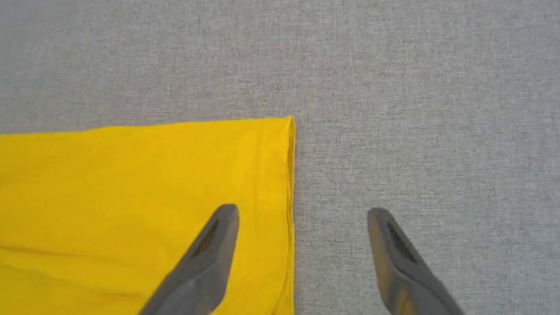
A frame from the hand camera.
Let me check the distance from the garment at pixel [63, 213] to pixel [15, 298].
about 2.6 in
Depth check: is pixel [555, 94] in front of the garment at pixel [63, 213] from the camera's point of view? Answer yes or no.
yes
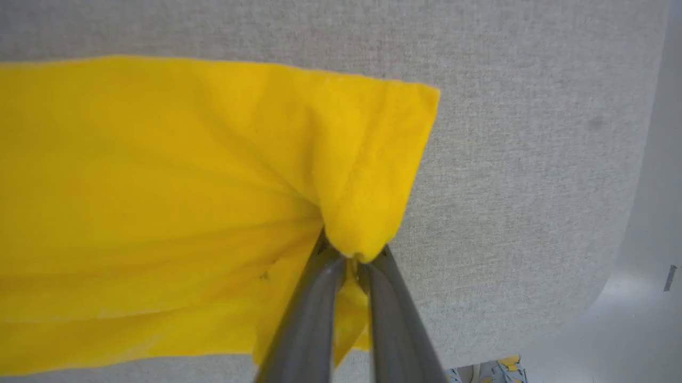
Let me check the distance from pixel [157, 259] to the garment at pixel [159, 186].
about 1.3 in
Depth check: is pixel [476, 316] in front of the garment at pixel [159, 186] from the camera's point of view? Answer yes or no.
no
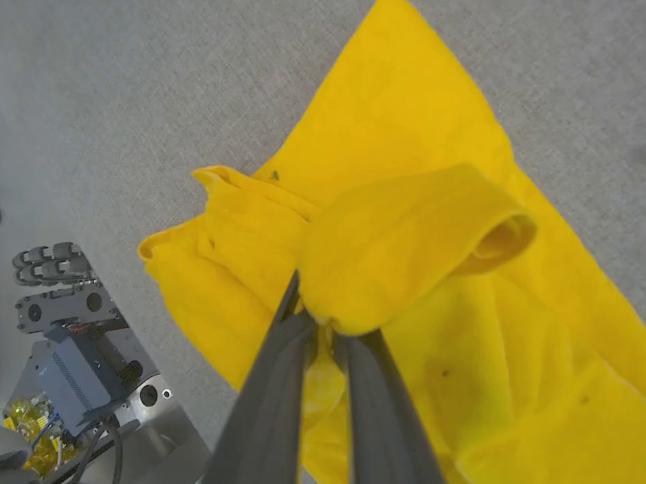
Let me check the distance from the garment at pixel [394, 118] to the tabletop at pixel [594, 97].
about 3.0 in
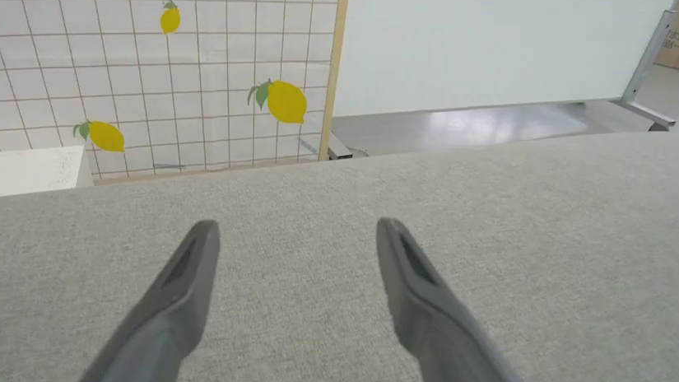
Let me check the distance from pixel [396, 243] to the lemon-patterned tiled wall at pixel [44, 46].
about 27.3 in
